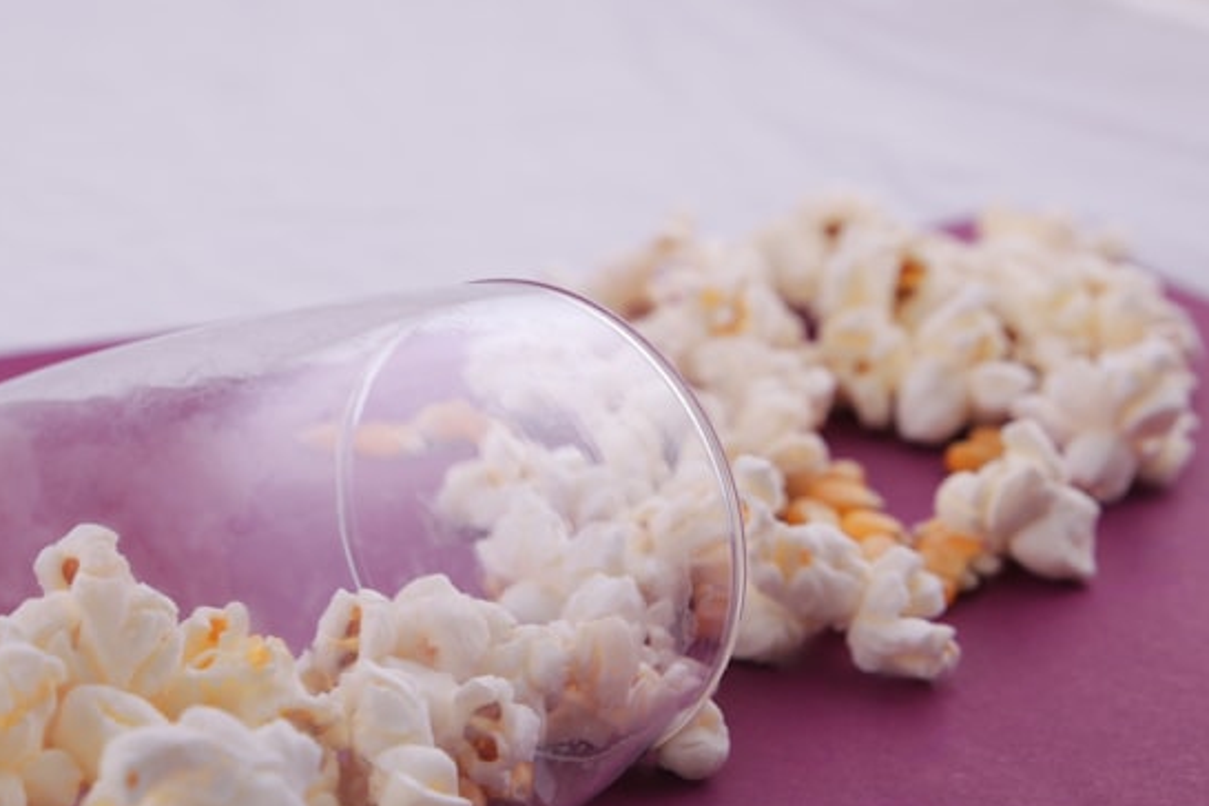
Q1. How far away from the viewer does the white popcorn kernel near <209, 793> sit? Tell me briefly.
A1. Seen from the camera, the white popcorn kernel near <209, 793> lies at a depth of 30.6cm.

